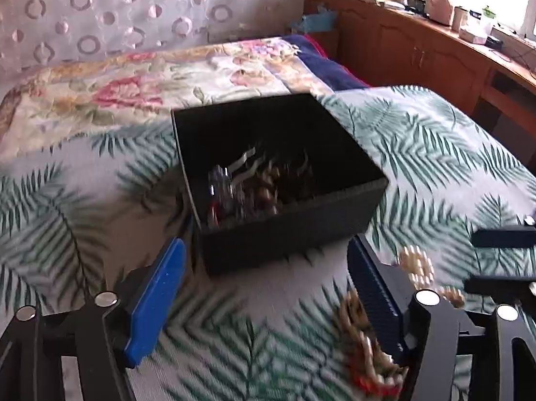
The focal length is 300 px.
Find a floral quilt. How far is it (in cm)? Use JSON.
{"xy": [244, 376], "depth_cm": 14.0}
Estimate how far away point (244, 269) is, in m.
0.20
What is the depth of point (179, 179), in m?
0.26
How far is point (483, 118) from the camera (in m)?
1.15
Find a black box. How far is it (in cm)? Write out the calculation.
Location: (212, 135)
Opposite edges: (188, 193), (372, 160)
Apparent size = sqrt((372 - 188)**2 + (193 - 160)**2) = 187 px
Physical size ~ 15.1 cm
Distance = focal length * physical size / apparent size = 300 * 15.1 / 187 = 24.2 cm
